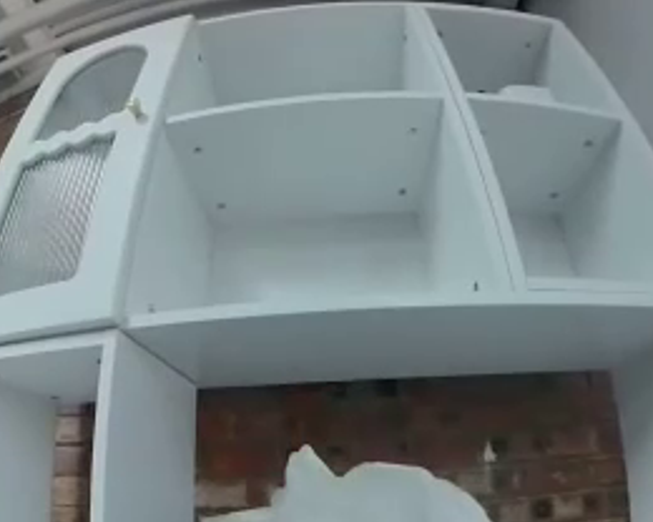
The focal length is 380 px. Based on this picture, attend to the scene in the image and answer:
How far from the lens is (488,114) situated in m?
0.543

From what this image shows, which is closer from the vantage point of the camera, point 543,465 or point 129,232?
point 129,232

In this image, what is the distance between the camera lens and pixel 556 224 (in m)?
0.707

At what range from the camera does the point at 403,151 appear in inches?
23.91

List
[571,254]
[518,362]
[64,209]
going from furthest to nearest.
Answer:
[571,254] → [518,362] → [64,209]

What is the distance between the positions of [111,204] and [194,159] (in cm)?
19.0

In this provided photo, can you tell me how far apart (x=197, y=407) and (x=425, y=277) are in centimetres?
45.7

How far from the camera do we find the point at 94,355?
1.216ft

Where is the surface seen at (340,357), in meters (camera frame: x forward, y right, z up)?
(0.465, 0.018, -0.118)

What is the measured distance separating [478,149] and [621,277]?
0.305m

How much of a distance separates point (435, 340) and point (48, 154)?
23.79 inches

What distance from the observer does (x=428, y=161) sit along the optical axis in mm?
620

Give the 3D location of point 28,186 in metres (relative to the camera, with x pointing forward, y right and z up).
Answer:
(0.496, -0.422, 0.138)

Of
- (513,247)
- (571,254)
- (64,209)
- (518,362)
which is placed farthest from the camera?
(571,254)

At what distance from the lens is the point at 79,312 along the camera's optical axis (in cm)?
35.6

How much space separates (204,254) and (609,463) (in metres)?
0.817

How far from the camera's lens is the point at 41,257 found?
416mm

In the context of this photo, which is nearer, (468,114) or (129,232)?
(129,232)

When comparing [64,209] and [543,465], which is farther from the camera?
[543,465]

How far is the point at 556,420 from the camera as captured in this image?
22.56 inches

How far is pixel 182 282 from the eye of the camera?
542 mm

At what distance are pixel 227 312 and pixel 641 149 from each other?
609 millimetres

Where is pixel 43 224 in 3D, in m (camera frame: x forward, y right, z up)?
(0.447, -0.359, 0.071)
